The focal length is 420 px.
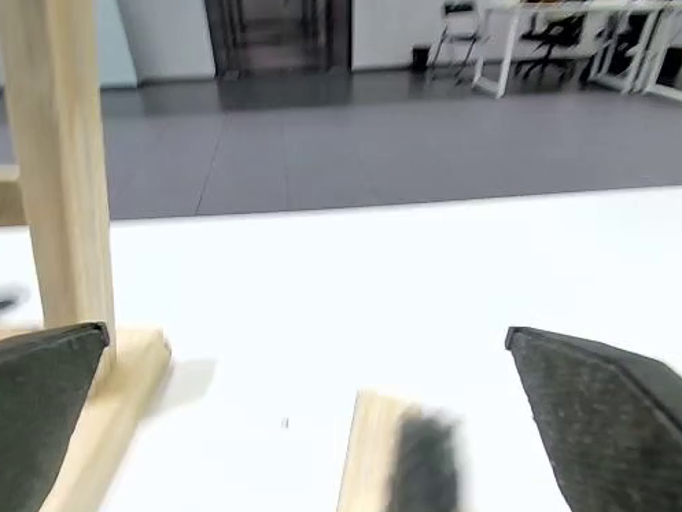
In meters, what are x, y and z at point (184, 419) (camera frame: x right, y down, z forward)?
(-0.091, 0.094, 0.226)

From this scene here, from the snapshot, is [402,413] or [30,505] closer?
[30,505]

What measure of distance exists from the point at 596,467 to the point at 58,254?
0.19m

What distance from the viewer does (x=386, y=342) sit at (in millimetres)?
287

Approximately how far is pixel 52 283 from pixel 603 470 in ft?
0.64

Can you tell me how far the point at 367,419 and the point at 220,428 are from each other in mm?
84

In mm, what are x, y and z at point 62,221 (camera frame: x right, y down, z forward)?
(-108, -13, 158)

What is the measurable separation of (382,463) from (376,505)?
0.02 metres

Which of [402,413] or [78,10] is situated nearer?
[78,10]

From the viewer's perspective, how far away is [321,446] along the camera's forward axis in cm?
21.4

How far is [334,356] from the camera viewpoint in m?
0.27

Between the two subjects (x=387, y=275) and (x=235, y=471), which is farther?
(x=387, y=275)

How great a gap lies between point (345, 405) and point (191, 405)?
9.2cm

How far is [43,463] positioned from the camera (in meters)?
0.07

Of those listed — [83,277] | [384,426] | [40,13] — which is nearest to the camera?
[40,13]

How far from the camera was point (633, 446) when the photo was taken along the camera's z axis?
0.203 ft

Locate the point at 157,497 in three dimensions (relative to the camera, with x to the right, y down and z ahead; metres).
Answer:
(-0.090, 0.119, 0.187)

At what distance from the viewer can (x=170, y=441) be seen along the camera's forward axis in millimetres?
213

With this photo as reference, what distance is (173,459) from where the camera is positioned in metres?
0.20

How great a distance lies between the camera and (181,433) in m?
0.22

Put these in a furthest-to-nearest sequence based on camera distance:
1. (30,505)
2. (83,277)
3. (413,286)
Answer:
(413,286) > (83,277) > (30,505)

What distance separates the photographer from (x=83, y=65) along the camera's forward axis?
6.09 inches
